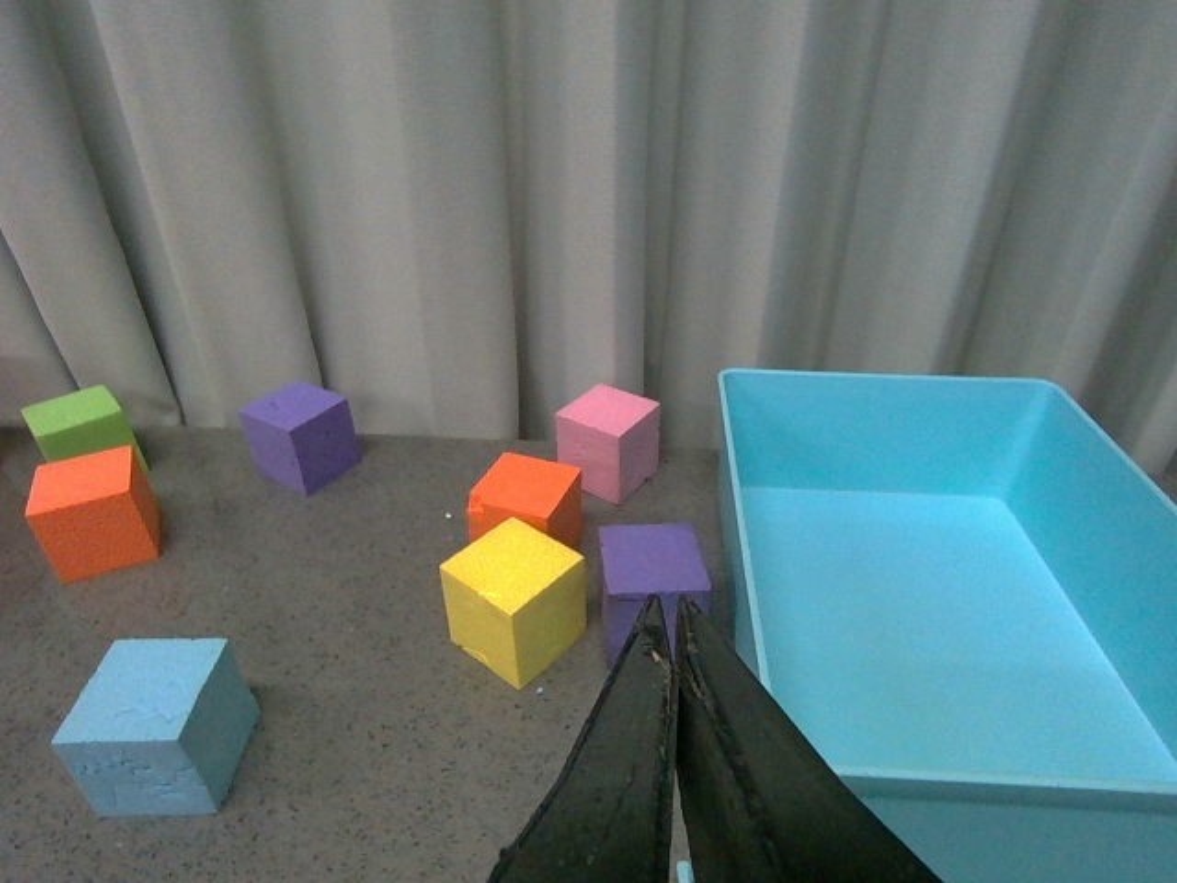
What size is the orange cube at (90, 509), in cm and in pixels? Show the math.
Physical span ≈ 8.4 cm
Edges: (76, 457), (108, 570)
Span in pixels = √((108 − 76)² + (570 − 457)²) = 117 px
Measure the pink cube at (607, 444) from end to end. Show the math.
Physical span ≈ 9.1 cm
Edges: (607, 387), (607, 499)
Span in pixels = 499 − 387 = 112 px
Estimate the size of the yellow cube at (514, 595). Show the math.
Physical span ≈ 8.3 cm
Edges: (470, 545), (563, 650)
Span in pixels = √((563 − 470)² + (650 − 545)²) = 140 px
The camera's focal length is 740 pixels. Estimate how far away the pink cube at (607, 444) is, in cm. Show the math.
Depth = focal length × physical span ÷ span in pixels = 740 × 9.1 ÷ 112 = 60.1 cm
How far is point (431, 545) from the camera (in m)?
0.531
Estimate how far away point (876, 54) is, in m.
0.525
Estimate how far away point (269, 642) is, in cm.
45.2
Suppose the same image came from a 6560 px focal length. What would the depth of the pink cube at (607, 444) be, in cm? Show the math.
Depth = focal length × physical span ÷ span in pixels = 6560 × 9.1 ÷ 112 = 533.0 cm
